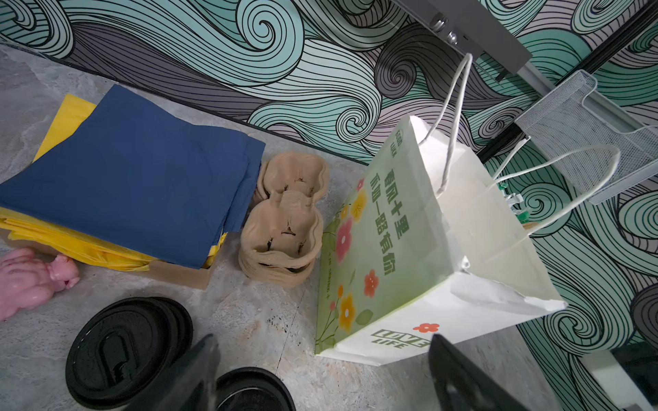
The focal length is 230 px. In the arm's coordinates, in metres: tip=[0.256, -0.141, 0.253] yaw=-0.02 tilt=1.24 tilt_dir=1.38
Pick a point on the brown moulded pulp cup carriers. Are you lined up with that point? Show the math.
Brown moulded pulp cup carriers: pixel (284, 220)
Spot straight below the gripper: (249, 388)
Error right in the picture ≈ 0.022 m
Error up in the picture ≈ 0.201 m
Picture right, in the arm's axes = (cos(yaw), sin(yaw)) = (cos(-0.02), sin(-0.02)) = (1.000, -0.020)
Picture up, in the arm's axes = (-sin(yaw), cos(yaw)) = (0.020, 1.000)
Move = error right · picture right + error up · picture up = 0.022 · (1.000, -0.020) + 0.201 · (0.020, 1.000) = (0.026, 0.201) m
New position = tip + move = (0.256, -0.141) + (0.026, 0.201) = (0.282, 0.060) m
Distance to move = √(0.026² + 0.201²) = 0.203 m
Lined up (within 0.02 m)? 0.203 ≥ 0.02, so no
